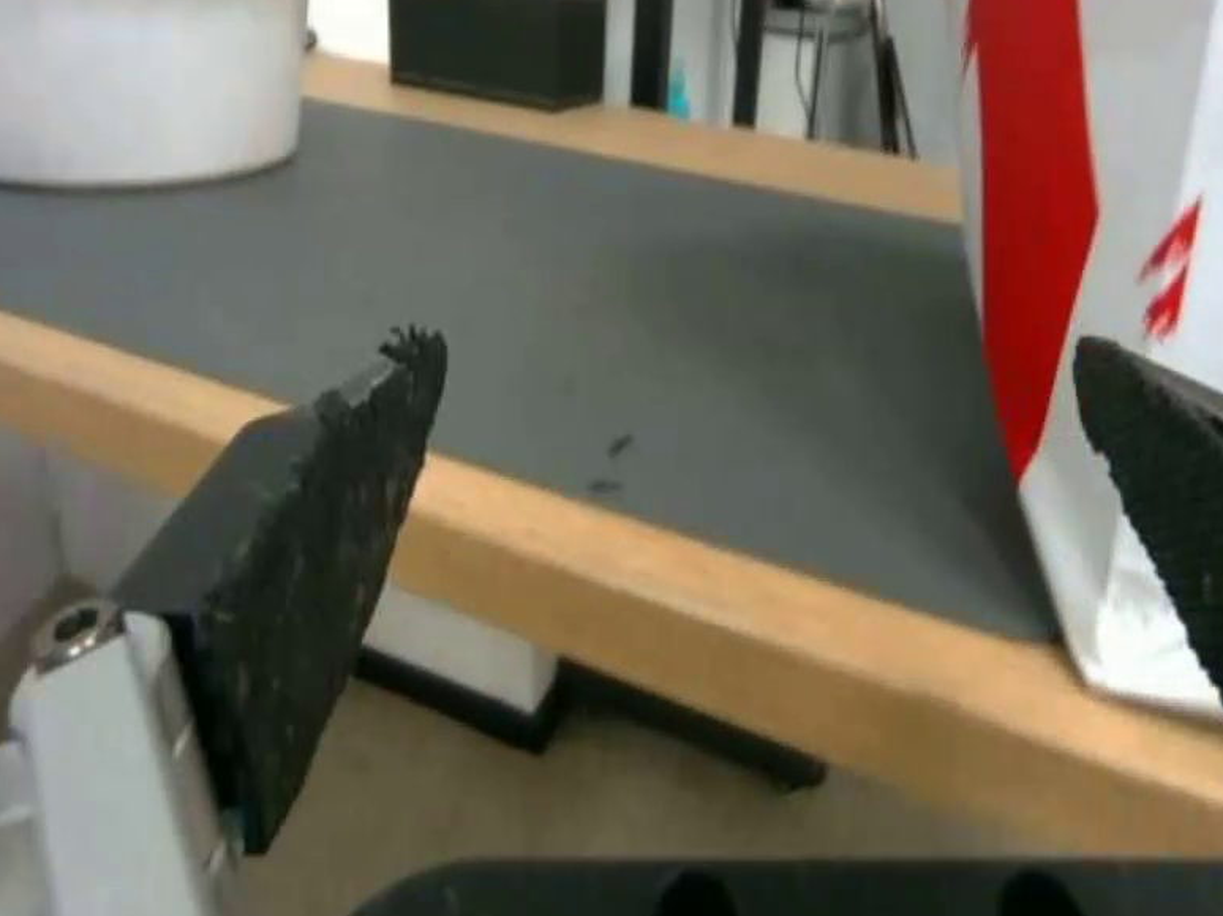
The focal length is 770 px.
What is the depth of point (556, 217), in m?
0.472
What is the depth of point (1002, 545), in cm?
23.1
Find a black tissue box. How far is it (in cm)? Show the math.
Pixel: (490, 37)
Opposite edges: (391, 26), (605, 51)
Apparent size = sqrt((605 - 391)**2 + (51 - 26)**2) = 215 px
Real size ~ 22.8 cm
Distance from the camera = focal length * real size / apparent size = 770 * 22.8 / 215 = 81.7 cm
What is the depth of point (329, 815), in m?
1.136
